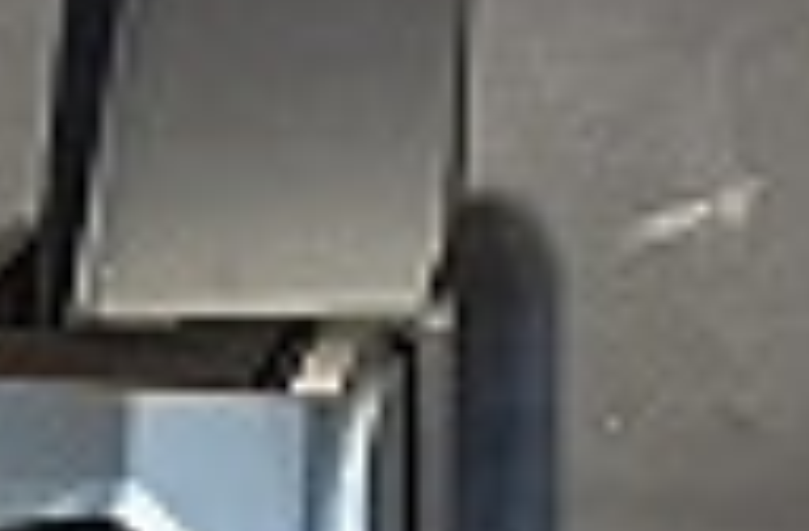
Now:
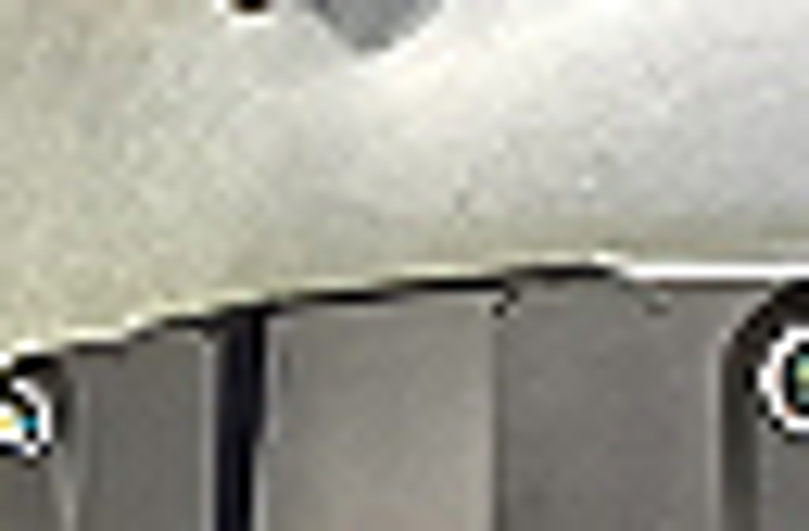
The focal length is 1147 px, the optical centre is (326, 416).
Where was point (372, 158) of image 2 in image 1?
out of view
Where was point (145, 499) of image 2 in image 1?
out of view
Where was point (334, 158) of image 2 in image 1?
out of view
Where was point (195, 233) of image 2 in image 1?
out of view
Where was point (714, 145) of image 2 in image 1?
out of view
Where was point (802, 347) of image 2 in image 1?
out of view
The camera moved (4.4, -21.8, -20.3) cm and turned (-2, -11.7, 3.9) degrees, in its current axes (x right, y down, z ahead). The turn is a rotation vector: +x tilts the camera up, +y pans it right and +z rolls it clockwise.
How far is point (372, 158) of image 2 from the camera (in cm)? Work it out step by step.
In image 1: out of view, so can't triangulate
Estimated depth ≈ 95.2 cm
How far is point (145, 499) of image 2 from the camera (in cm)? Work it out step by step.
In image 1: out of view, so can't triangulate
Estimated depth ≈ 75.8 cm
